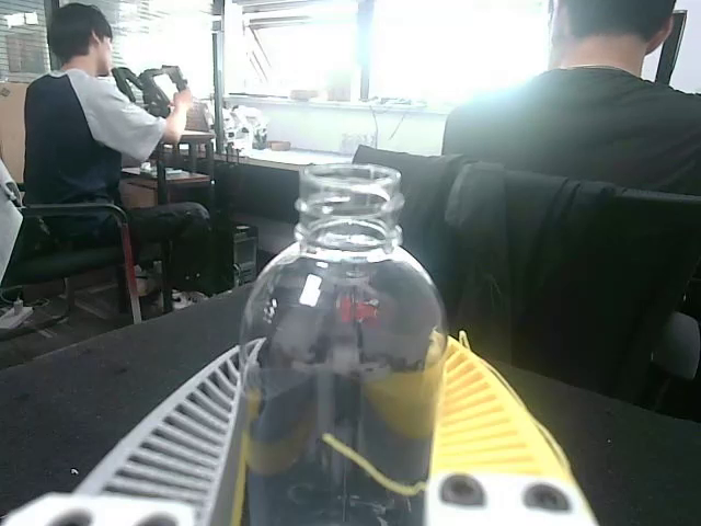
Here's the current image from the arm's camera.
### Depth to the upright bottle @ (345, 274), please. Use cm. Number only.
9.3

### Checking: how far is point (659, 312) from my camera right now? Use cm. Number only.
59.0

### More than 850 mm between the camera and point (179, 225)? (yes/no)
Yes

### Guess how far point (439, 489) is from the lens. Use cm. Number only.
7.5

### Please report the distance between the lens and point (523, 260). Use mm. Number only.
588

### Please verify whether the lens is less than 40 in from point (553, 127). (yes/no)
Yes

